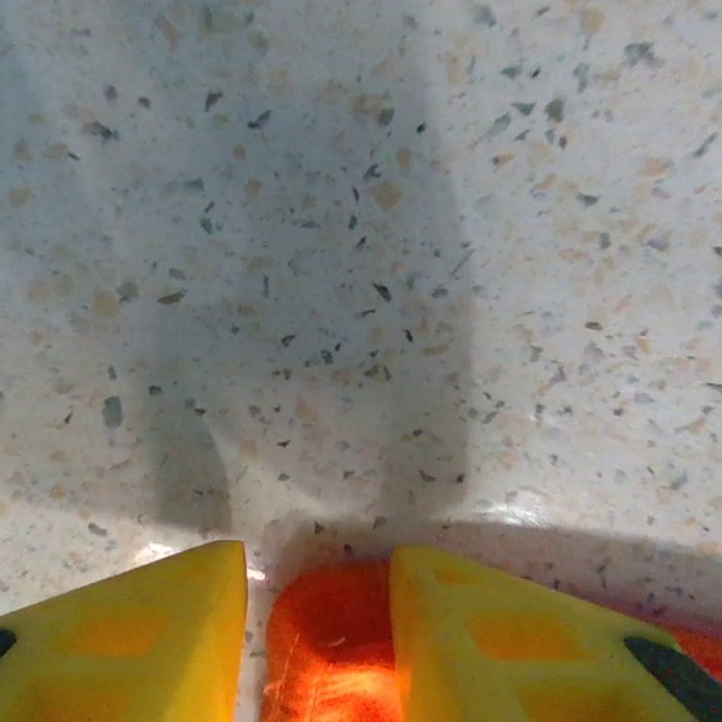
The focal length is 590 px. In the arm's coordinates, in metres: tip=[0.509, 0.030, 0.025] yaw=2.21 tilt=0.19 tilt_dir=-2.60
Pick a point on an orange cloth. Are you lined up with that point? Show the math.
Orange cloth: pixel (330, 631)
Going straight down, the gripper lands at: (316, 545)
Error right in the picture ≈ 0.003 m
Error up in the picture ≈ -0.013 m
Picture right, in the arm's axes = (cos(yaw), sin(yaw)) = (cos(2.21), sin(2.21)) = (-0.597, 0.803)
Picture up, in the arm's axes = (-sin(yaw), cos(yaw)) = (-0.803, -0.597)
Move = error right · picture right + error up · picture up = 0.003 · (-0.597, 0.803) + (-0.013) · (-0.803, -0.597) = (0.009, 0.010) m
Target = tip + move = (0.509, 0.030) + (0.009, 0.010) = (0.518, 0.040) m
Length of the move = √(0.009² + 0.010²) = 0.013 m
Lined up (within 0.02 m)? 0.013 < 0.02, so yes
